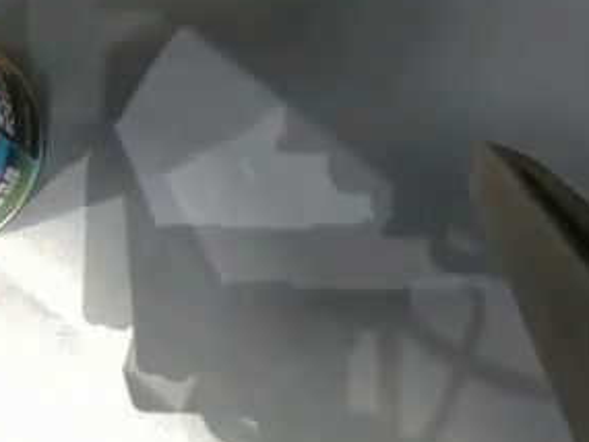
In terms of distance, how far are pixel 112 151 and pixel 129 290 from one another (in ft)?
0.143

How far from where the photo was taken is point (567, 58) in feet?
0.752

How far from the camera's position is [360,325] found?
20.7 cm

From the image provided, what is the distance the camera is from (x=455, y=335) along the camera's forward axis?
0.687ft

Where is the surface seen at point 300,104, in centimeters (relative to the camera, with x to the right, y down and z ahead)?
(0.1, -3.7, 21.7)

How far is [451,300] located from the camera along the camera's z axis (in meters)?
0.211

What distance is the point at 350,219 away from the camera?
212 mm

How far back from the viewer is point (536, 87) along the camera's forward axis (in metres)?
0.226

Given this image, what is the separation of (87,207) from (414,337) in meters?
0.104

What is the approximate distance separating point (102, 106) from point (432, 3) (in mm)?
112

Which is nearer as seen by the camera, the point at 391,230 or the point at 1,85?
the point at 1,85

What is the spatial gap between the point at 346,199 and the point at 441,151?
0.033 m

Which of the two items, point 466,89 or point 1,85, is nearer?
point 1,85

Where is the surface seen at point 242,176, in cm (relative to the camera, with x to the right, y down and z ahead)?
(-1.7, -1.4, 21.0)

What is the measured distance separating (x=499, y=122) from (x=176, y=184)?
101 millimetres

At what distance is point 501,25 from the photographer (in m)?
0.229

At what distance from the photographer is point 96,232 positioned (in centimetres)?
20.2

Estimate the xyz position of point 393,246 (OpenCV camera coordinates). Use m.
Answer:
(0.028, 0.008, 0.212)

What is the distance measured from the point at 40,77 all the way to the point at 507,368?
16.6 centimetres

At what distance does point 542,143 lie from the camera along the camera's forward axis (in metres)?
0.224
